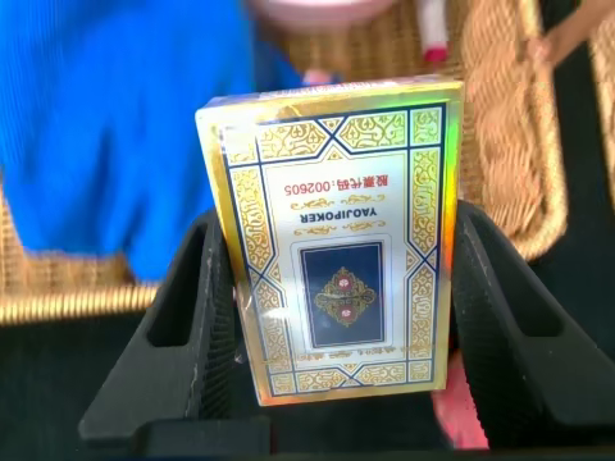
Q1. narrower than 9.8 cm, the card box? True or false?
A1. True

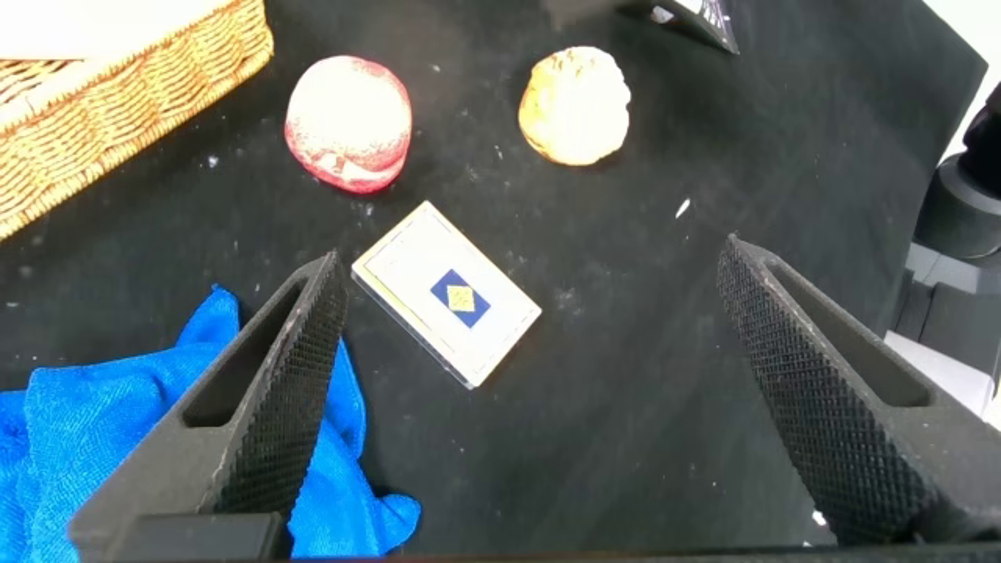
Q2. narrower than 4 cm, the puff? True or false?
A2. False

